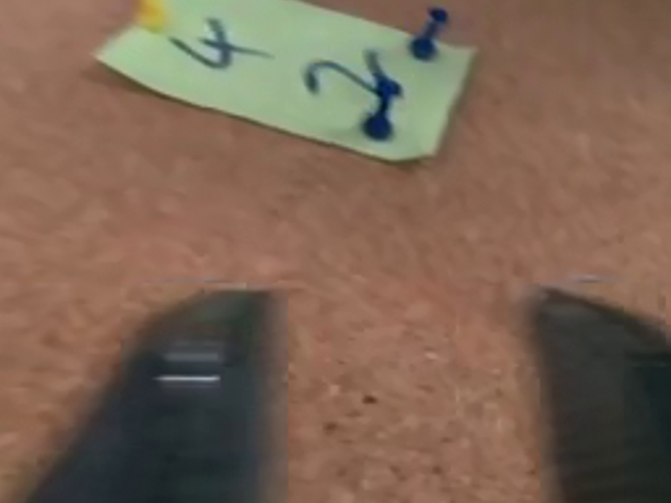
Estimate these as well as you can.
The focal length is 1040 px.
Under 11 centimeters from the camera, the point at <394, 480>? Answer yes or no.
No.
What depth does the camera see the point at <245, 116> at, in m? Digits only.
0.224
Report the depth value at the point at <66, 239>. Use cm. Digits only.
18.9
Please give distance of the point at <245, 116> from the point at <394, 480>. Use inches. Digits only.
3.7
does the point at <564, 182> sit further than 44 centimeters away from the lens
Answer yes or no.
No.
